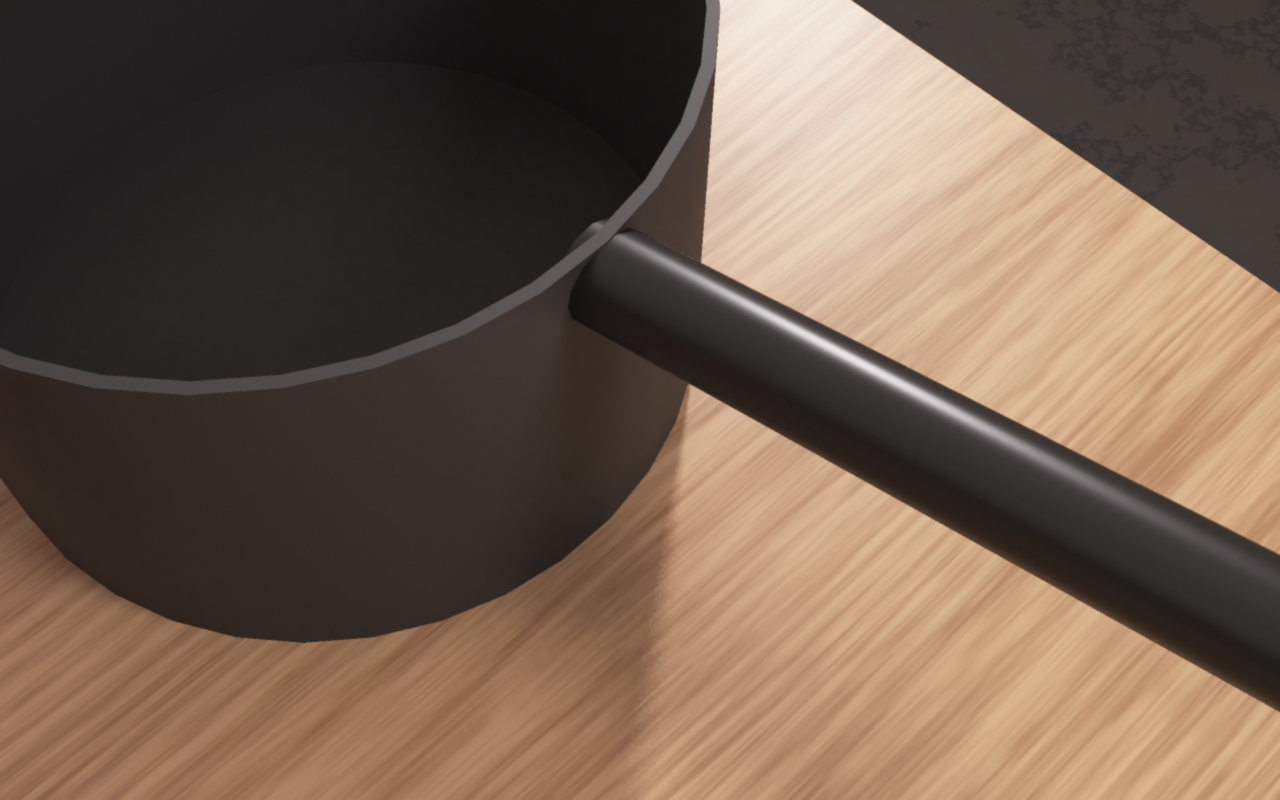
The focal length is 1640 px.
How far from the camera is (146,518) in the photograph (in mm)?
350

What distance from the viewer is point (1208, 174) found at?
1.710m

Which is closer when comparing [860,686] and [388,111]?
[860,686]

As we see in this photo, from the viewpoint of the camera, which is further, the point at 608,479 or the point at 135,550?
the point at 608,479

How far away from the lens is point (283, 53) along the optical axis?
492 millimetres

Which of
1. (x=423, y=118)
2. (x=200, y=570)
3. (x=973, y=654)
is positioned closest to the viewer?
(x=200, y=570)

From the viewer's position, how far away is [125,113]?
47.7cm

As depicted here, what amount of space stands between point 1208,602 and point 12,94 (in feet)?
1.096

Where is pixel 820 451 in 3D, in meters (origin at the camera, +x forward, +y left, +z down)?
(0.296, -0.033, 0.009)

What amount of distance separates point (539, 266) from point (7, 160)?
0.480ft

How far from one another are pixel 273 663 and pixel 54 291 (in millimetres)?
132

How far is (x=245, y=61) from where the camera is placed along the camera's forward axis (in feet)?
1.607

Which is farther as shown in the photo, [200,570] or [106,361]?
[106,361]

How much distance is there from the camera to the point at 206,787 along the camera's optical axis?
14.96 inches

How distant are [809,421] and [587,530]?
0.130m

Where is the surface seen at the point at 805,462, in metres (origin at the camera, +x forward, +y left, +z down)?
(0.426, -0.043, 0.016)

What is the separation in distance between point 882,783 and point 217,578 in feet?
0.523

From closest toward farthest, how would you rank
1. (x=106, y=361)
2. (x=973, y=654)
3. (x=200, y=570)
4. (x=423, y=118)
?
(x=200, y=570), (x=973, y=654), (x=106, y=361), (x=423, y=118)

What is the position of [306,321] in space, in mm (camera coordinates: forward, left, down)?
(447, 91, -21)

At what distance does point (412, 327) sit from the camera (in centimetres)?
44.6

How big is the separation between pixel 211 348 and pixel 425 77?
112mm

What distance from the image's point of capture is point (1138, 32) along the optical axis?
182.3 centimetres

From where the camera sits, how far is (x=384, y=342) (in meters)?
0.443
